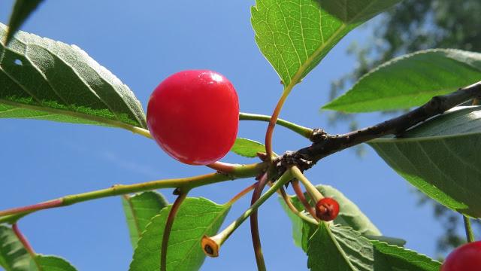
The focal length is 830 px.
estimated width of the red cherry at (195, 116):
19 millimetres
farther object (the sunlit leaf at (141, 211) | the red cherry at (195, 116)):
the sunlit leaf
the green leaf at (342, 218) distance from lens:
239 millimetres
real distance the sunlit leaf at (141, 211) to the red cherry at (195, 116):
83 millimetres
